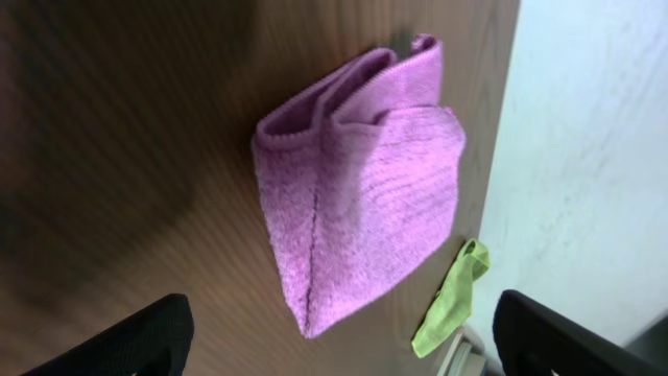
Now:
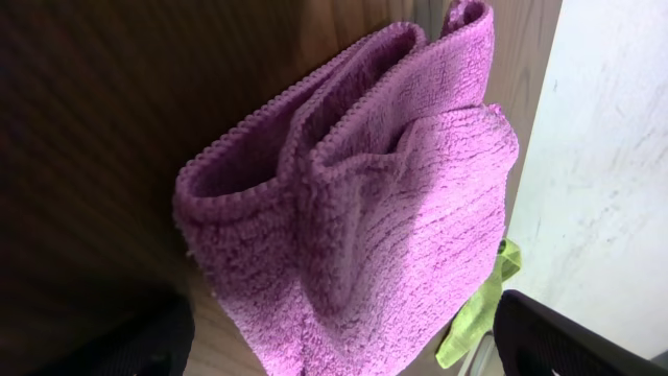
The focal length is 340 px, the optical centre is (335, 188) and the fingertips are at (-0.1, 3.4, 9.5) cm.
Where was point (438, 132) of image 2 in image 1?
[406, 120]
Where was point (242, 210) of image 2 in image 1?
[294, 144]
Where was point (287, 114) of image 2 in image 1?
[312, 99]
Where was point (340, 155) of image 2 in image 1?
[344, 120]
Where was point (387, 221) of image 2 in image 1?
[371, 179]
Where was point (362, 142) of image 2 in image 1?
[357, 117]
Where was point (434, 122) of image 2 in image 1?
[403, 113]
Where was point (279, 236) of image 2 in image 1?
[312, 164]
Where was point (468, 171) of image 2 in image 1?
[426, 149]
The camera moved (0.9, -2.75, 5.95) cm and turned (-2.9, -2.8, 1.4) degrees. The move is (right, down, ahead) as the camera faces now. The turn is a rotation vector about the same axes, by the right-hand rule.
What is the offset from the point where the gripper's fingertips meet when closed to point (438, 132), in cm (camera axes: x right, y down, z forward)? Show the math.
Same point in image 1: (406, 120)
Lens distortion: small
With the camera's turn undone = (406, 120) rotated by (2.9, 2.8, -1.4) degrees = (423, 99)
Shift in y = 99 - 132 = -33 px
Pixels from centre = 99 - 188 = -89 px
Depth = (focal length · move down - pixels from centre · move ahead) / shift = (340 · (-2.75) - (-89) · 5.95) / (-33) = (-935 - (-529.55)) / (-33) = -405.45 / (-33) = 12.3 cm
Right of the camera = (x - centre x) · depth / focal length = (438 - 335) · 12.3 / 340 = 3.7 cm
Down from the camera = (y - centre y) · depth / focal length = (132 - 188) · 12.3 / 340 = -2.0 cm
Offset = (right, down, depth) - fingertips = (3.7, -2.0, 12.3) - (-0.1, 3.4, 9.5) = (3.8, -5.4, 2.8) cm
Between the fingers? no
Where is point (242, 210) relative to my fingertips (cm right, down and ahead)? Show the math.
Same point in image 1: (294, 144)
Lens distortion: small
With the camera's turn undone = (294, 144) rotated by (2.9, 2.8, -1.4) degrees = (309, 127)
Shift in y = 127 - 210 = -83 px
Pixels from centre = 127 - 188 = -61 px
Depth = (focal length · move down - pixels from centre · move ahead) / shift = (340 · (-2.75) - (-61) · 5.95) / (-83) = (-935 - (-362.95)) / (-83) = -572.05 / (-83) = 6.9 cm
Right of the camera = (x - centre x) · depth / focal length = (242 - 335) · 6.9 / 340 = -1.9 cm
Down from the camera = (y - centre y) · depth / focal length = (210 - 188) · 6.9 / 340 = 0.4 cm
Offset = (right, down, depth) - fingertips = (-1.9, 0.4, 6.9) - (-0.1, 3.4, 9.5) = (-1.8, -3.0, -2.6) cm
Between the fingers? no
